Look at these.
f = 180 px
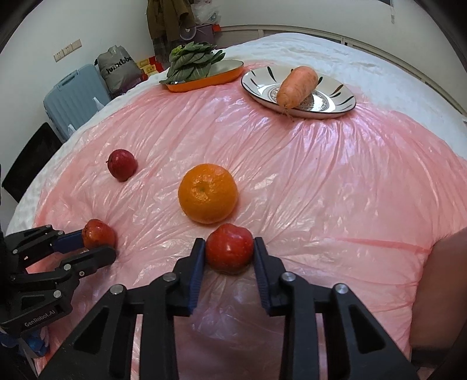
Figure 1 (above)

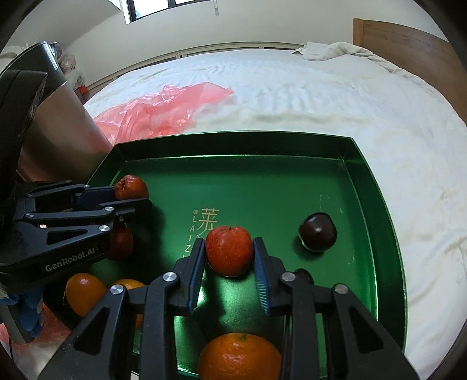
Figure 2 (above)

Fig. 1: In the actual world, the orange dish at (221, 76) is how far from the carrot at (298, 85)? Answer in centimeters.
14.7
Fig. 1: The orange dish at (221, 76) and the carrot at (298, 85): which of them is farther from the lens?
orange dish
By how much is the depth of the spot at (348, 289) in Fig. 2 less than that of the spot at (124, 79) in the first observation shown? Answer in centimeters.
90.1
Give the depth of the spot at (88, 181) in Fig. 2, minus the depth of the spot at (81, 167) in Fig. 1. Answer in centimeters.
-2.9
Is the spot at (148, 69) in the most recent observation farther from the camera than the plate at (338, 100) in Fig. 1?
Yes
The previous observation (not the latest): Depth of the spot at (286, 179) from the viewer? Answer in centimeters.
14.2
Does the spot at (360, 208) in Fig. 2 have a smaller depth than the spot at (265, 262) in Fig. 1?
No
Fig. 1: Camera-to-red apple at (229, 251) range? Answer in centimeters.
10.1
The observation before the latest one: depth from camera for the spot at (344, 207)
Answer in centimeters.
11.9
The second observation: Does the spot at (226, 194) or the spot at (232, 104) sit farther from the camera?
spot at (232, 104)
